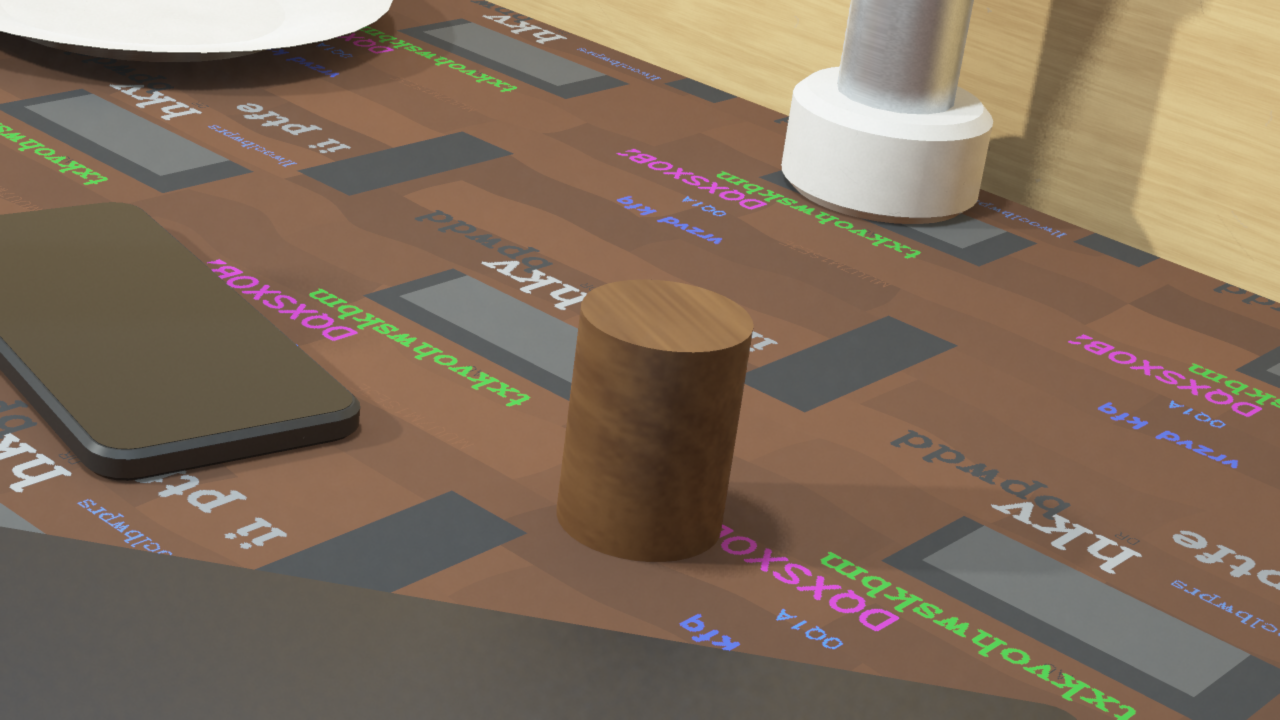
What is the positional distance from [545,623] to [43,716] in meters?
0.104

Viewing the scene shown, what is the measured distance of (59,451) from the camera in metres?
0.518

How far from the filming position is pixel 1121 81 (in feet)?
2.480

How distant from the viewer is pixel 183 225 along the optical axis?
0.651 metres

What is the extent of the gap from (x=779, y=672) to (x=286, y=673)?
10.0 cm

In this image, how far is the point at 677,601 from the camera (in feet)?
1.608

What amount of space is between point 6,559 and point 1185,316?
386 millimetres

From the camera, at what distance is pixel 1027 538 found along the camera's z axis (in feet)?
1.763

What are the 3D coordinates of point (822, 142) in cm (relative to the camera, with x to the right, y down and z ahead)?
(6.0, -7.2, 72.2)

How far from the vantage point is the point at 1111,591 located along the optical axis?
518 millimetres

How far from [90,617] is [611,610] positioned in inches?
4.50

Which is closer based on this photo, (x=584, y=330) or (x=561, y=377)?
(x=584, y=330)

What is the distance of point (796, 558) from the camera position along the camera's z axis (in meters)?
0.514

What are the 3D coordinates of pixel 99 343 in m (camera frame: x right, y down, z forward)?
(-0.137, -0.004, 0.554)

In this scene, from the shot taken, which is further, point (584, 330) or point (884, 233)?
point (884, 233)

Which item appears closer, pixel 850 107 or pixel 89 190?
pixel 89 190

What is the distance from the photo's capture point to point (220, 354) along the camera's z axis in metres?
0.557
